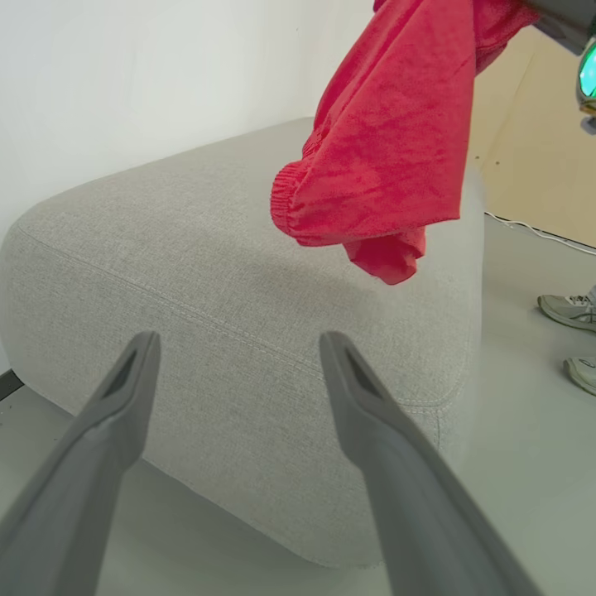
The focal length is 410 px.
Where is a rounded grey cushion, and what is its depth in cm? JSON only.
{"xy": [151, 251], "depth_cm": 39.7}
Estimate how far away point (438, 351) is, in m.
0.349
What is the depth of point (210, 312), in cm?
35.9
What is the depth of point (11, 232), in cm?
44.8
